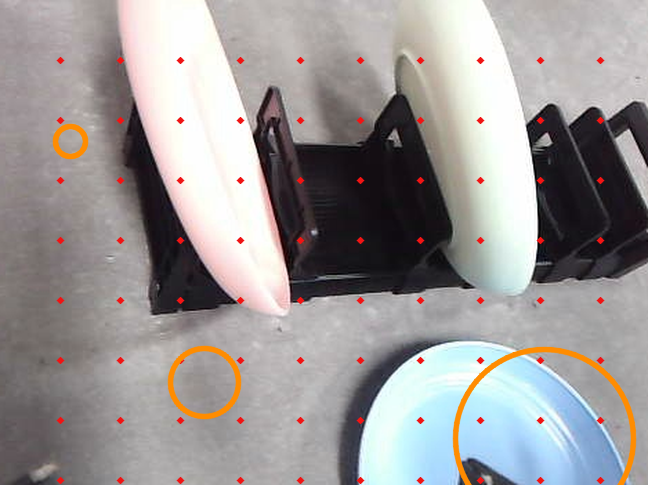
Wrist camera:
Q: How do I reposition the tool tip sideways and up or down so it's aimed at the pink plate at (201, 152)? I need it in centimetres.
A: 2.4 centimeters to the left / 5.0 centimeters up.
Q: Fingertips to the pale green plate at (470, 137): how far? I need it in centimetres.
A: 24.4 centimeters.
